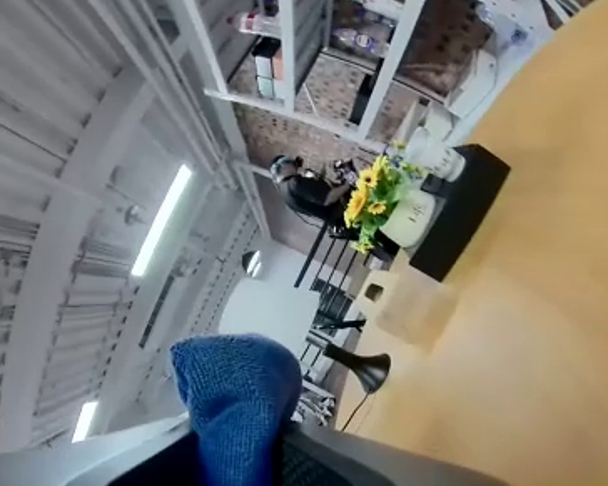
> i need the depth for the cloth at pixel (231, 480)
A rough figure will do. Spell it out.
fifty-three millimetres
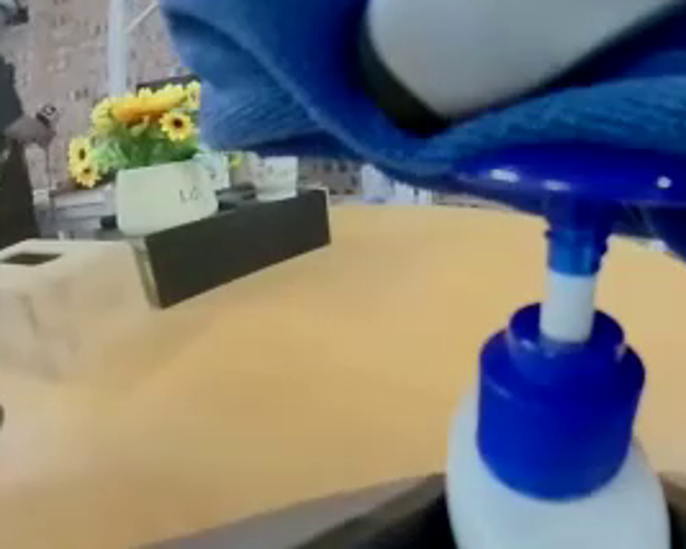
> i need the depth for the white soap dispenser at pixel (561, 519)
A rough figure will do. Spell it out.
forty-seven millimetres
